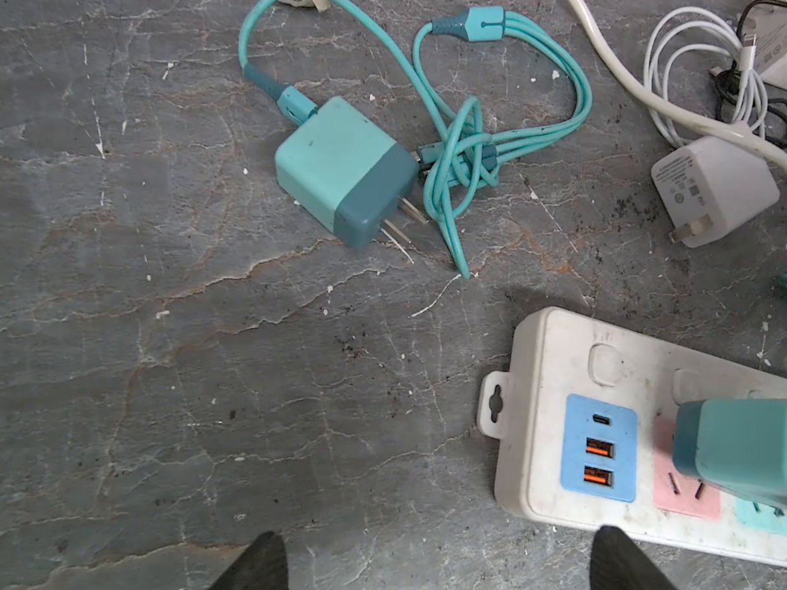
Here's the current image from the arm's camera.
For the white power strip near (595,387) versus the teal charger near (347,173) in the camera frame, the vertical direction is down.
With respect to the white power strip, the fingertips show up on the left side of the frame.
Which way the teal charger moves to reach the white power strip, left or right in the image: right.
